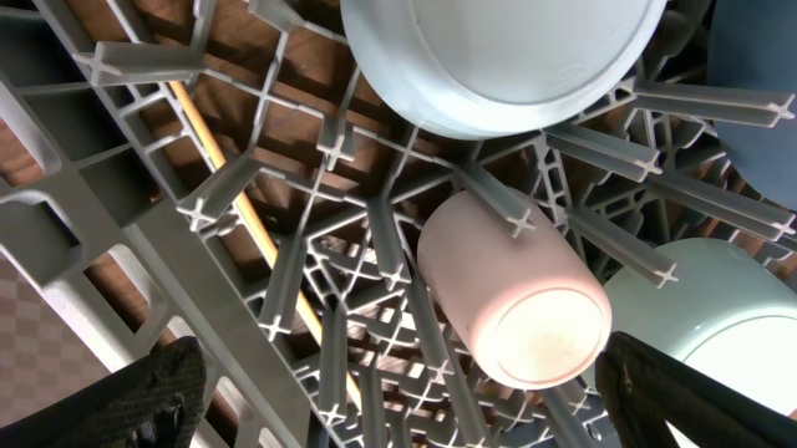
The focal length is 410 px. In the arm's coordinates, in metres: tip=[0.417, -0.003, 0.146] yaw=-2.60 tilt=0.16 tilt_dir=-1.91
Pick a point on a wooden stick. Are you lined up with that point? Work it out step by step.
Wooden stick: at (264, 242)
Spot straight below the gripper: (365, 209)
Error right in the picture ≈ -0.056 m
Error up in the picture ≈ -0.020 m
Picture right, in the arm's axes = (cos(yaw), sin(yaw)) = (cos(-2.60), sin(-2.60)) = (-0.857, -0.516)
Picture up, in the arm's axes = (-sin(yaw), cos(yaw)) = (0.516, -0.857)
Move = error right * picture right + error up * picture up = -0.056 * (-0.857, -0.516) + (-0.020) * (0.516, -0.857) = (0.038, 0.046) m
Goal = tip + move = (0.417, -0.003) + (0.038, 0.046) = (0.455, 0.043) m
Distance to move = sqrt(0.038^2 + 0.046^2) = 0.060 m
Lined up (within 0.02 m)? 0.060 >= 0.02, so no
